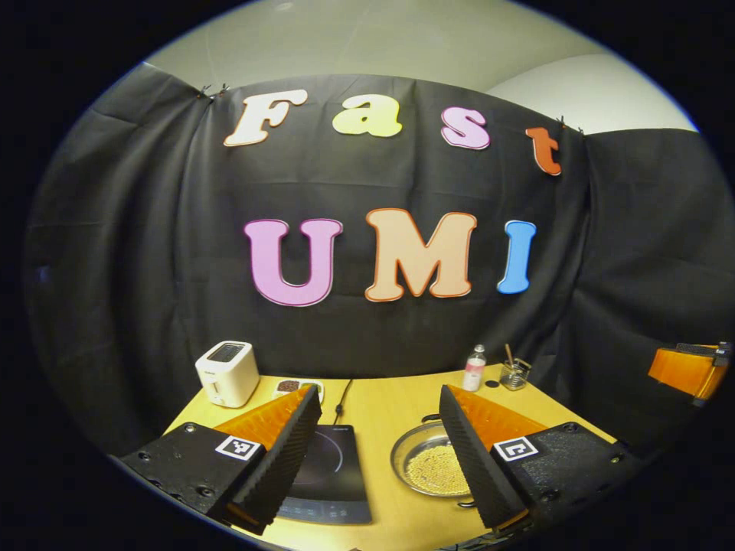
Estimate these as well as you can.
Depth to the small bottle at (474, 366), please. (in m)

~0.637 m

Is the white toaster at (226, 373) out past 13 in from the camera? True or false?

true

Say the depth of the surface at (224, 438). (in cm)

~6.5 cm

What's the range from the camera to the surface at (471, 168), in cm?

~70.9 cm

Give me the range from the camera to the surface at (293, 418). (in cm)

~9.9 cm

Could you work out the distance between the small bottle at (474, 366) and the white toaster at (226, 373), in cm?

~69.8 cm

